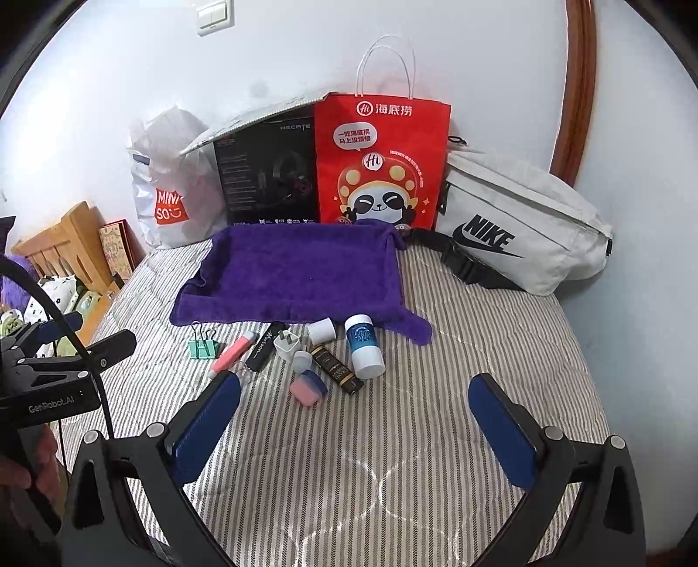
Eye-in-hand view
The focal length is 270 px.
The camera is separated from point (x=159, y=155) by 13.0 in.
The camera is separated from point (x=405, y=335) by 13.9 in.
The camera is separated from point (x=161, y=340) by 13.5 in.
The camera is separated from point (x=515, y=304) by 15.8 in.
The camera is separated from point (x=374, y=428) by 10.5 in.
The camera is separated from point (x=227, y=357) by 12.5 in.
